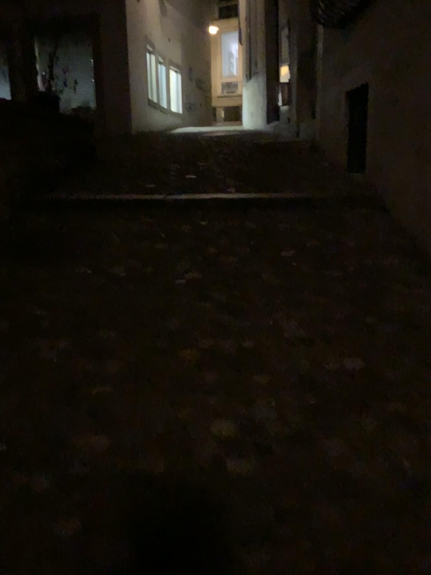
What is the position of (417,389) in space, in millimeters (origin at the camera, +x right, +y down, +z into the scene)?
(760, 382, 1976)

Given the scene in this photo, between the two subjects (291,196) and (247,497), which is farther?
(291,196)

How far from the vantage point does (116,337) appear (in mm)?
2352

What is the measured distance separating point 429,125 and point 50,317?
89.9 inches

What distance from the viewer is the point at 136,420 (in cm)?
186

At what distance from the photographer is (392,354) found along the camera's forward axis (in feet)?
7.19

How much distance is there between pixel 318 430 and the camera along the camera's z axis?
5.95 feet

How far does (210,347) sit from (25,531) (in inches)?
42.2

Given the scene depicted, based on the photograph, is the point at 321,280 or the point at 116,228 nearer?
the point at 321,280

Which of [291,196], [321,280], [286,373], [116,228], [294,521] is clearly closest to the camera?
[294,521]

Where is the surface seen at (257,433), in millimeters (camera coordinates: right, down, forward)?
(143, 501, 1812)

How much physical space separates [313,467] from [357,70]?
3928mm

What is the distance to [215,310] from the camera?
2602 millimetres

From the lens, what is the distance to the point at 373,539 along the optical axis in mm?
1425

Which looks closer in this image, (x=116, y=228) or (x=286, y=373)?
(x=286, y=373)

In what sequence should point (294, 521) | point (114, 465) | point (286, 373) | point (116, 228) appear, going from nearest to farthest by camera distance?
point (294, 521) < point (114, 465) < point (286, 373) < point (116, 228)

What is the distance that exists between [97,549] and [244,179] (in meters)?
3.90

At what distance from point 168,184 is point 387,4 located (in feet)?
7.31

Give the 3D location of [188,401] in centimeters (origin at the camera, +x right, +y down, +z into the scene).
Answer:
(-10, 42, 196)

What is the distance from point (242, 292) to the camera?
277cm

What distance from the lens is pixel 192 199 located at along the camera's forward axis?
170 inches

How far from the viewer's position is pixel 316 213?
3.94m

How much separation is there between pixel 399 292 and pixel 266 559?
1.69 m
